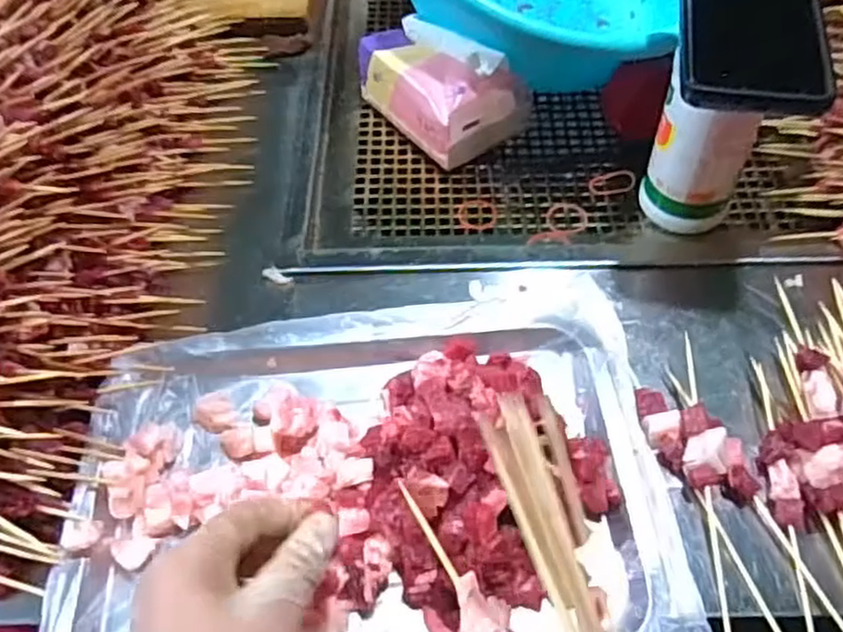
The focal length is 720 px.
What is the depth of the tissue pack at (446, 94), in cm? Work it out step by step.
Endpoints: (380, 32), (505, 140)
True size ≈ 13.4 cm
Size in pixels = √((505 − 380)² + (140 − 32)²) = 165 px
Depth = focal length × true size / size in pixels = 720 × 13.4 / 165 = 58.5 cm
